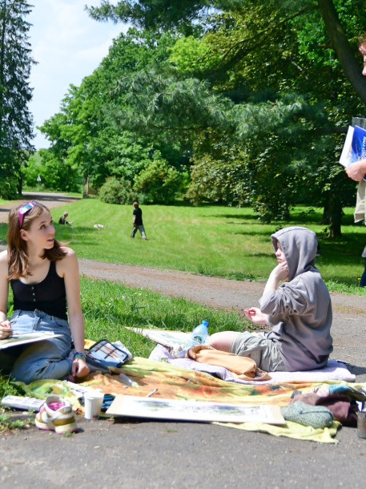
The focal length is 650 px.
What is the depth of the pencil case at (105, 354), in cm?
546.5
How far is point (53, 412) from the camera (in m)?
4.051
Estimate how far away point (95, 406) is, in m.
4.285
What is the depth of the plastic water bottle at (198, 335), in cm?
680.1
